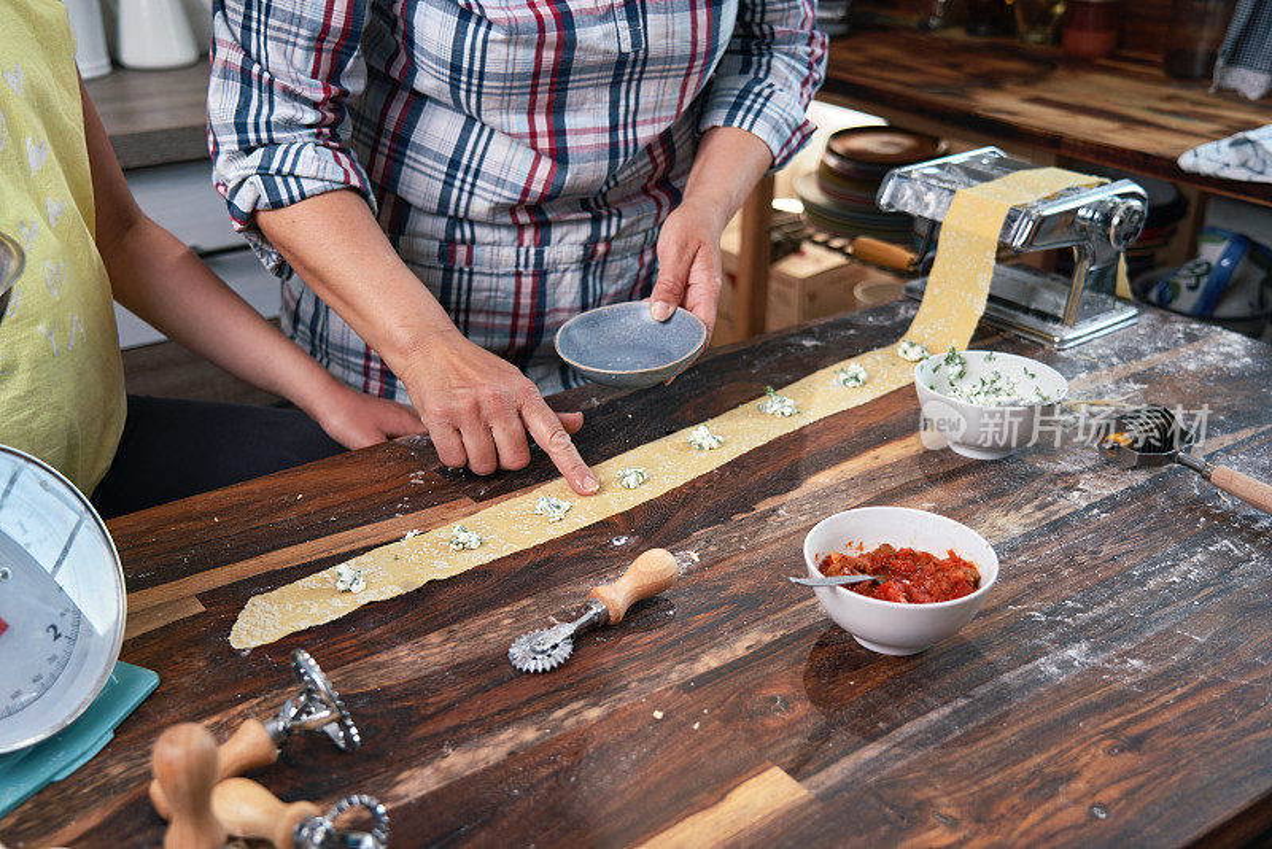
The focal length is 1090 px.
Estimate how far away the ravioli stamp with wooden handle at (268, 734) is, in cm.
86.2
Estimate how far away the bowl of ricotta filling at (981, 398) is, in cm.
133.9
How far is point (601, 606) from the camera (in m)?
1.020
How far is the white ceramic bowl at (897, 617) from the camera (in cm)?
98.9
